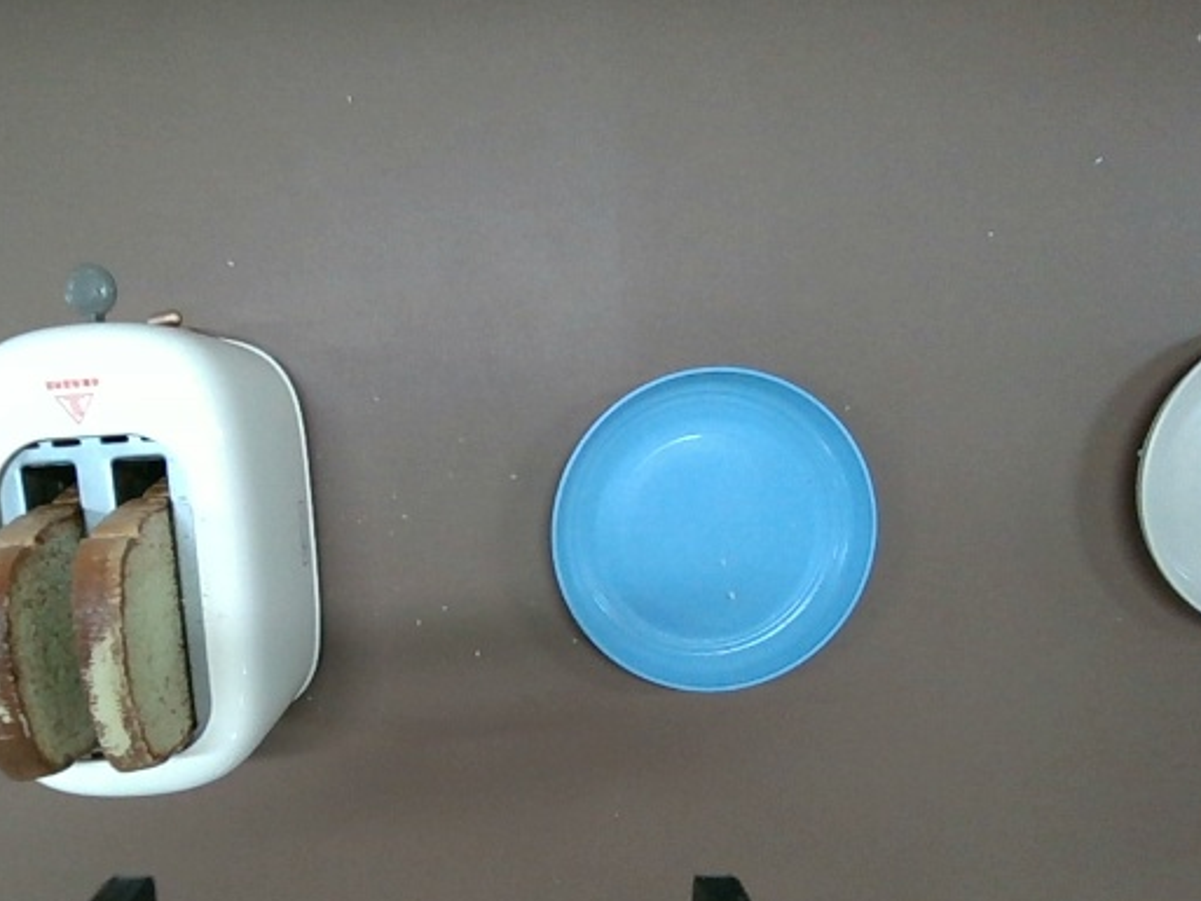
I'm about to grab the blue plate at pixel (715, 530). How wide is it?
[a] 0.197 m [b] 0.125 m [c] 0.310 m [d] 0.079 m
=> a
